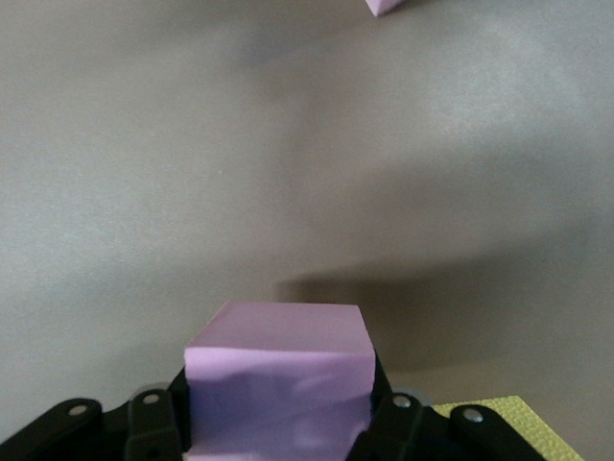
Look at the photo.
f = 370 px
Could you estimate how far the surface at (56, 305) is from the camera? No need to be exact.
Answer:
22 centimeters
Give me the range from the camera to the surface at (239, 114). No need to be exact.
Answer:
21 centimeters
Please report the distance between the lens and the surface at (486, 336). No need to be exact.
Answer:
22 centimeters
